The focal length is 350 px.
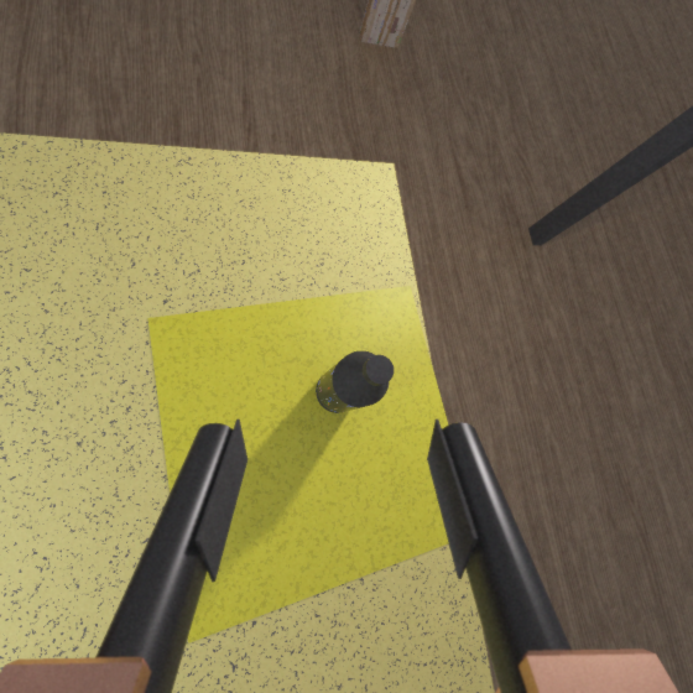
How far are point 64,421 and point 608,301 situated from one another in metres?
2.419

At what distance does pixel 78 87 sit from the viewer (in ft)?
4.857

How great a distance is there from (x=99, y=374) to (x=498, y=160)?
7.425 ft

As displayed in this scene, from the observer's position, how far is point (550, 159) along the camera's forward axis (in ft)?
7.030

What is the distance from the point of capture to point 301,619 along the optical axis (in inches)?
17.60

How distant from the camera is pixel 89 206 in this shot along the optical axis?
50.1 cm

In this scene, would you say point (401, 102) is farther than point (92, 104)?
Yes

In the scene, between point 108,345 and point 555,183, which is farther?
point 555,183

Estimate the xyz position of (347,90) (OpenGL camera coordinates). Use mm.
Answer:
(3, 1352, -1856)

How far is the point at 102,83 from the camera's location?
151.1 cm

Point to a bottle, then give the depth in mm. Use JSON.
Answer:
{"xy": [354, 381], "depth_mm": 376}

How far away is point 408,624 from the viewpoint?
478mm

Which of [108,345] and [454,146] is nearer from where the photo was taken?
[108,345]

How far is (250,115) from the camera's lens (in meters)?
1.666

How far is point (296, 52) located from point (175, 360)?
2.056m

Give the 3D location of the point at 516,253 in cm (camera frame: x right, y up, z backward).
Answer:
(91.7, 50.4, -189.1)

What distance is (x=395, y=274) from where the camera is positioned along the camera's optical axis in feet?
1.987

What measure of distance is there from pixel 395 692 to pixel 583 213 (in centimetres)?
192.3
